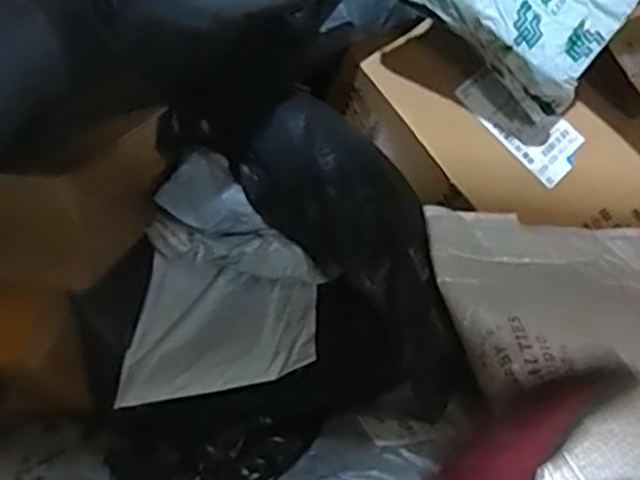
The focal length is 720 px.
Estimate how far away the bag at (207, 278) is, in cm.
62.9
